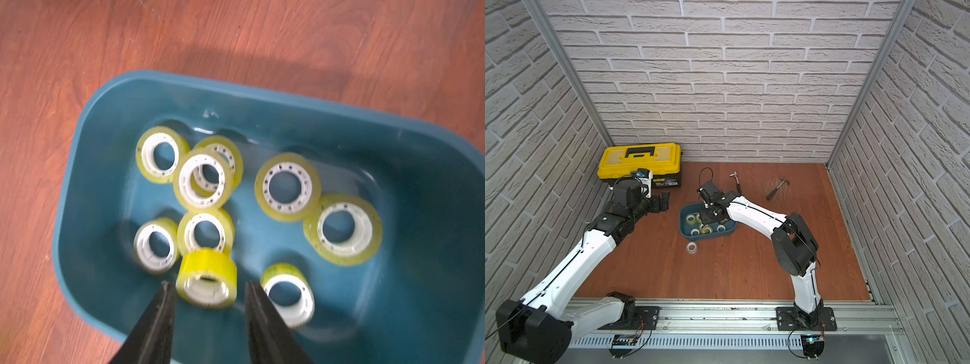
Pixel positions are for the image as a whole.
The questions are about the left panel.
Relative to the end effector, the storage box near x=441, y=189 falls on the right.
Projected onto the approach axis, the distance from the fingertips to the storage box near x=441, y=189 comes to 4.0 centimetres.
